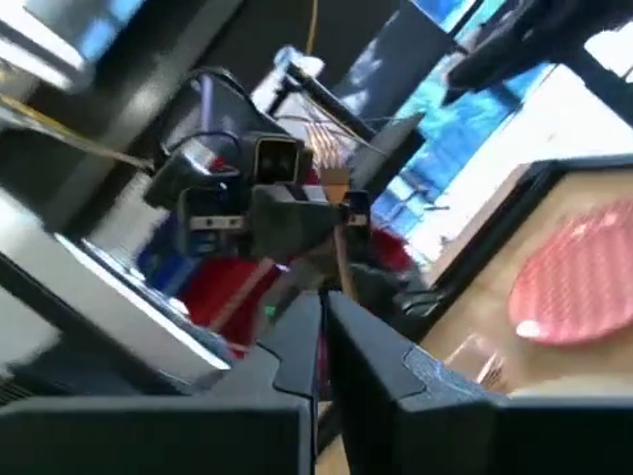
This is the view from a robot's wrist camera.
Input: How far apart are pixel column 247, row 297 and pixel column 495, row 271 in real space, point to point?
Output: distance from pixel column 247, row 297 to pixel column 495, row 271 is roughly 1.79 m
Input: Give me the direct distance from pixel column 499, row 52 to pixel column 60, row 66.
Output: Pixel column 499, row 52 and pixel column 60, row 66 sit about 2.70 m from each other.
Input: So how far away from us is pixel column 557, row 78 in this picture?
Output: The distance from the camera to pixel column 557, row 78 is 3.36 m.
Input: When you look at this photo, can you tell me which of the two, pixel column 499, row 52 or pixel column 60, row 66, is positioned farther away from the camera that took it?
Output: From the camera's viewpoint, the farther of pixel column 499, row 52 and pixel column 60, row 66 is pixel column 60, row 66.
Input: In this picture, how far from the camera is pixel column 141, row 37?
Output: The camera is separated from pixel column 141, row 37 by 3.07 m.
